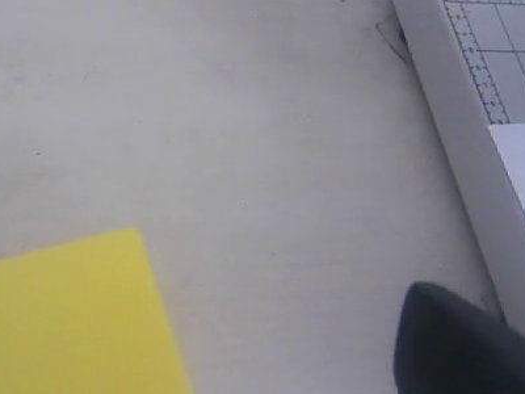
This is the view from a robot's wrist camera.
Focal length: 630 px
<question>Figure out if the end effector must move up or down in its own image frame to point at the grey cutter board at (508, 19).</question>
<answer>up</answer>
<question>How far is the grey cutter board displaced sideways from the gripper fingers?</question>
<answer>right 165 mm</answer>
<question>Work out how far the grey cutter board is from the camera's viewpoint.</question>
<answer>321 mm</answer>
